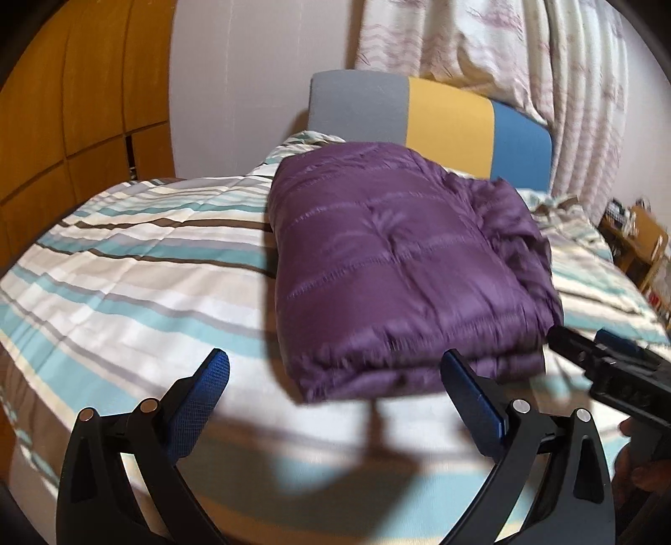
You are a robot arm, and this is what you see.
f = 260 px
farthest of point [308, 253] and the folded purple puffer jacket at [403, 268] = point [308, 253]
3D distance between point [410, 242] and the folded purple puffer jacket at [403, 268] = 2.4 cm
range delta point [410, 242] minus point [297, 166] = -12.2 cm
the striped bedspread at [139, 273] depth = 23.6 cm
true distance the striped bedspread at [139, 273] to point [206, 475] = 23.7 cm
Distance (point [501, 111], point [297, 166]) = 109.5 cm
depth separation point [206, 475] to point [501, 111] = 66.5 cm
